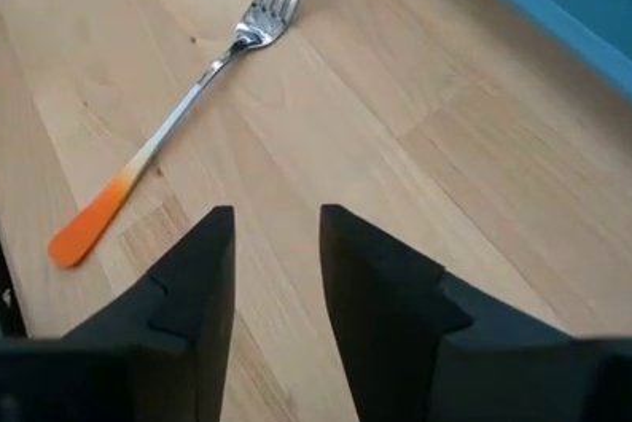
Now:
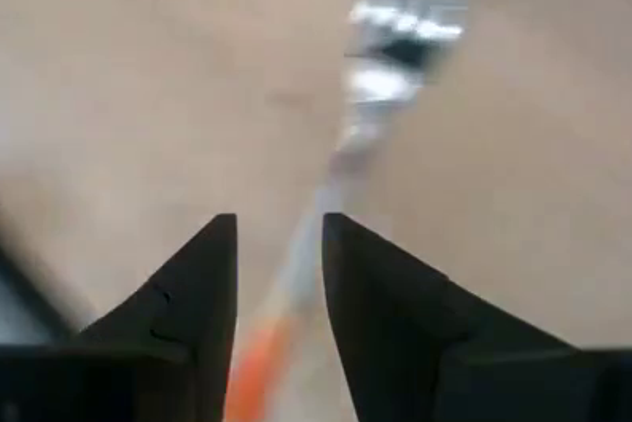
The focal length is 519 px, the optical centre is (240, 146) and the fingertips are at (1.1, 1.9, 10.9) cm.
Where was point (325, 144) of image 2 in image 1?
[208, 62]
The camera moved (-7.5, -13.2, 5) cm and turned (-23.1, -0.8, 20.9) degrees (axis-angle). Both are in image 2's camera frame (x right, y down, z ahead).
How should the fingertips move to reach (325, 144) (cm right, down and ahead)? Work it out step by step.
Match in image 1: (208, 62)
Lens distortion: small
Corrected for the turn = (208, 62) rotated by (23.1, 0.8, -20.9) degrees = (136, -156)
Shift in y = -156 - 144 = -300 px
Pixels from centre = -156 - 146 = -302 px
Depth = (focal length · move down - pixels from centre · move ahead) / shift = (519 · (-13.2) - (-302) · 5) / (-300) = (-6850.8 - (-1510)) / (-300) = -5340.8 / (-300) = 17.8 cm
Right of the camera = (x - centre x) · depth / focal length = (325 - 240) · 17.8 / 519 = 2.9 cm
Down from the camera = (y - centre y) · depth / focal length = (144 - 146) · 17.8 / 519 = -0.1 cm
From the fingertips = (right, down, depth) - fingertips = (2.9, -0.1, 17.8) - (1.1, 1.9, 10.9) = (1.8, -2.0, 6.9) cm
If I closed now, would that point be between the fingertips? no
